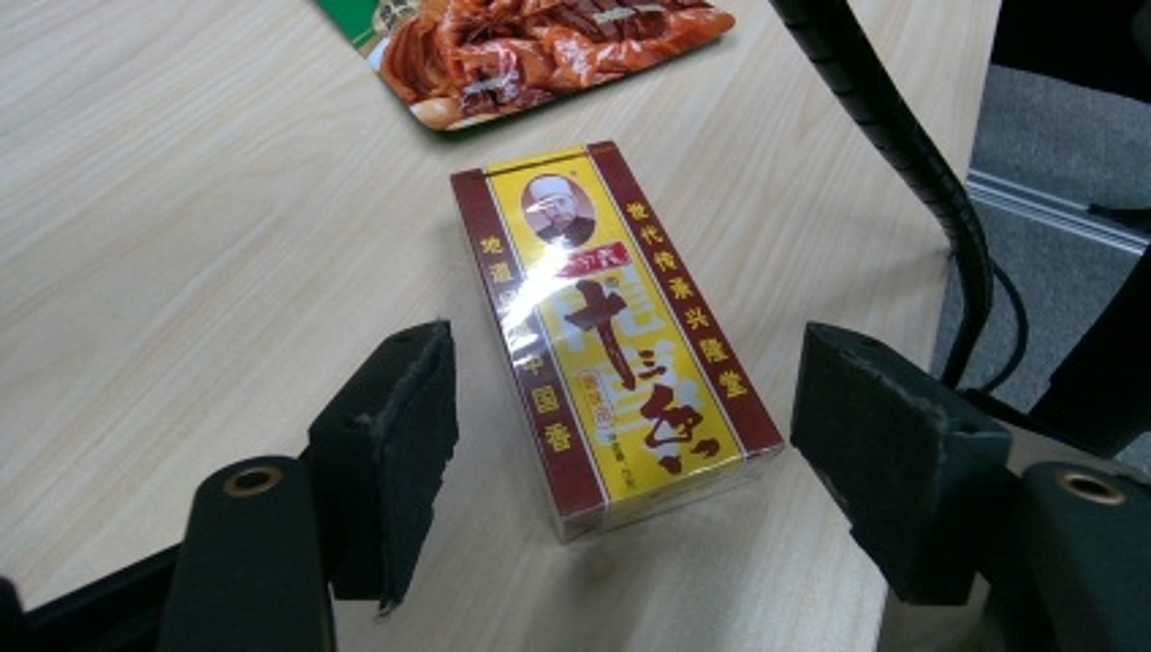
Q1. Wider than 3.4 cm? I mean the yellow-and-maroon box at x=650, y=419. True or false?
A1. True.

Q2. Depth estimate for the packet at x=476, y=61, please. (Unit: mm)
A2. 251 mm.

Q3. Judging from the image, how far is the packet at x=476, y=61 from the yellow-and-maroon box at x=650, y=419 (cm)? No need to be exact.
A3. 18 cm.

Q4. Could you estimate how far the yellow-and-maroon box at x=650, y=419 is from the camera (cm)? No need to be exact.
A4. 15 cm.

